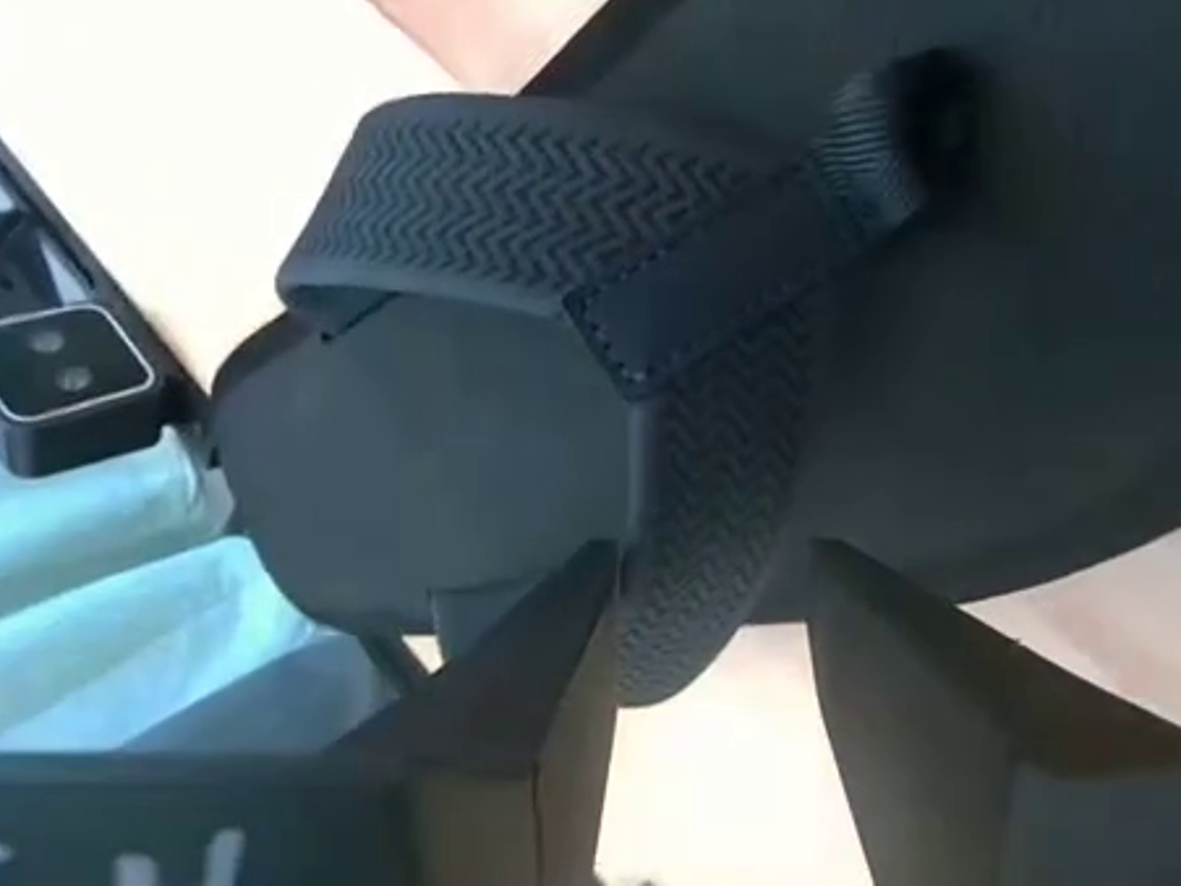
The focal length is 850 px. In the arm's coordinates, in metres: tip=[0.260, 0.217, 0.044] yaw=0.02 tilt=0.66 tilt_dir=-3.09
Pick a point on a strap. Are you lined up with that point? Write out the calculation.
Strap: at (508, 202)
Where the gripper would land if it went straight down: (796, 510)
Offset right in the picture ≈ -0.037 m
Offset up in the picture ≈ 0.043 m
Picture right, in the arm's axes = (cos(yaw), sin(yaw)) = (cos(0.02), sin(0.02)) = (1.000, 0.020)
Picture up, in the arm's axes = (-sin(yaw), cos(yaw)) = (-0.020, 1.000)
Move = offset right * picture right + offset up * picture up = -0.037 * (1.000, 0.020) + 0.043 * (-0.020, 1.000) = (-0.038, 0.042) m
Goal = tip + move = (0.260, 0.217) + (-0.038, 0.042) = (0.222, 0.259) m
Length of the move = sqrt((-0.038)^2 + 0.042^2) = 0.057 m
Lined up (within 0.02 m)? 0.057 >= 0.02, so no
